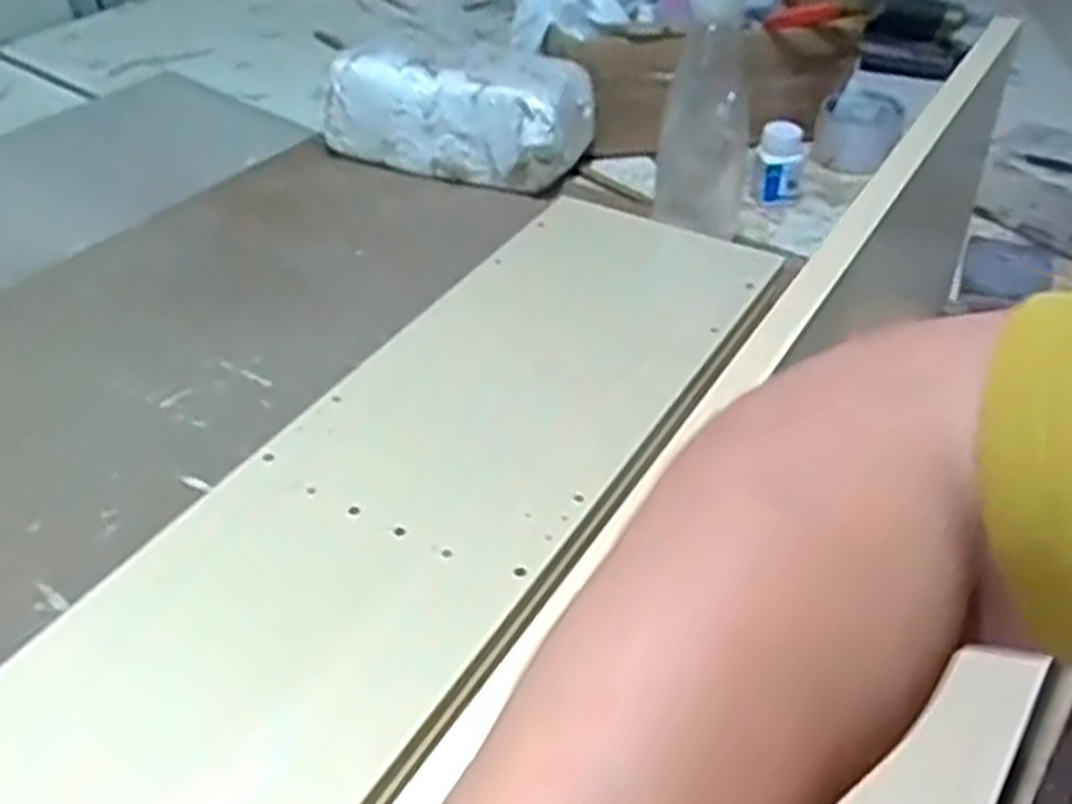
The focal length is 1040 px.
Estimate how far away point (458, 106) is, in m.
0.953
